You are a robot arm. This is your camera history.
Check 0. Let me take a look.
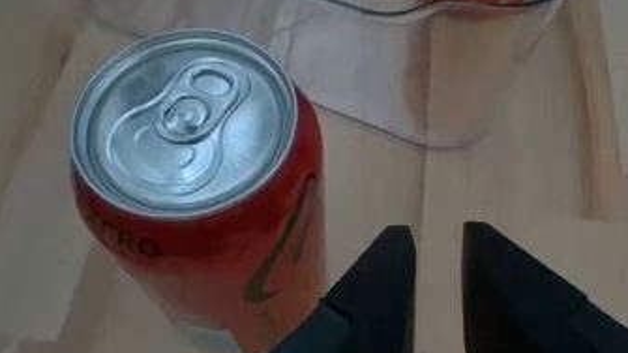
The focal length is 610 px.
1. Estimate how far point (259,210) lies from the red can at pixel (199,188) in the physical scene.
1.5 centimetres.
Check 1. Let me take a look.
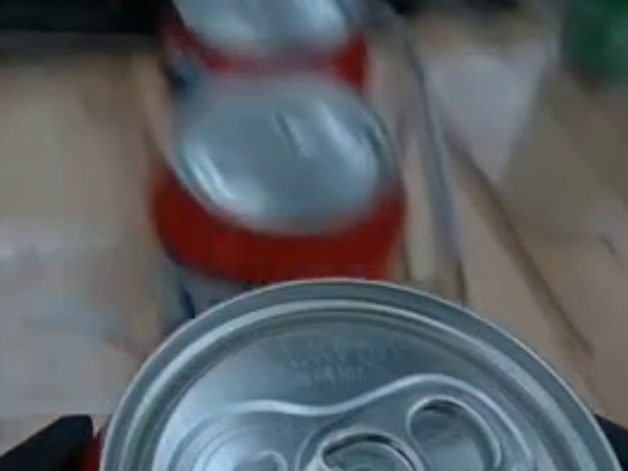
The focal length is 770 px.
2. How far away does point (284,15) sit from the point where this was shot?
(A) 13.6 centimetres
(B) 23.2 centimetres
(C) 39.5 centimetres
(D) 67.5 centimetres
B
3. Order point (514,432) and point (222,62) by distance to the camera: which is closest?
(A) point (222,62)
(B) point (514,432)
B
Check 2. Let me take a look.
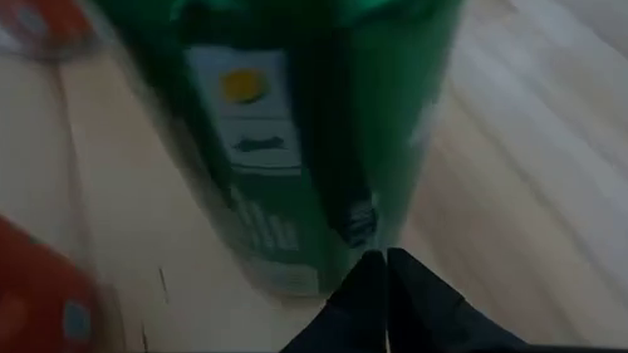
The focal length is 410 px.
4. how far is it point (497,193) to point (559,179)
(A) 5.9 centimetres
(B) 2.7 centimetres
B
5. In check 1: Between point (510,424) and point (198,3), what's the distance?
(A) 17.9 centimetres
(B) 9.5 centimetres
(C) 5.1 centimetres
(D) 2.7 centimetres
A
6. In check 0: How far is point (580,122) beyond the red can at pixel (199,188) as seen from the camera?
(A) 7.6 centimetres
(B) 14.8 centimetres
B
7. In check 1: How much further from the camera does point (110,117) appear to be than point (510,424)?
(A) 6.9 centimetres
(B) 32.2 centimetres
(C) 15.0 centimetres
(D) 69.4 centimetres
B
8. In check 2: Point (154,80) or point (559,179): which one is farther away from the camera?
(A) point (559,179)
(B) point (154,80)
A
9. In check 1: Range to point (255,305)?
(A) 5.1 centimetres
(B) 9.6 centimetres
B
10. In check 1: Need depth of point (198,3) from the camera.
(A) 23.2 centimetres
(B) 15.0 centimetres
A
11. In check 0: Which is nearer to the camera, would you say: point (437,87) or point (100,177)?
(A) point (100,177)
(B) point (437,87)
A
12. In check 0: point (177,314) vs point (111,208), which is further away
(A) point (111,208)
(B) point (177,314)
B
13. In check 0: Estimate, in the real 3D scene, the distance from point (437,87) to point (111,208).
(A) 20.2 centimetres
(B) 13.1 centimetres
A
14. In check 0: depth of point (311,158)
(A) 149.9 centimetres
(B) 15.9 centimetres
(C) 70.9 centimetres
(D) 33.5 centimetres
B
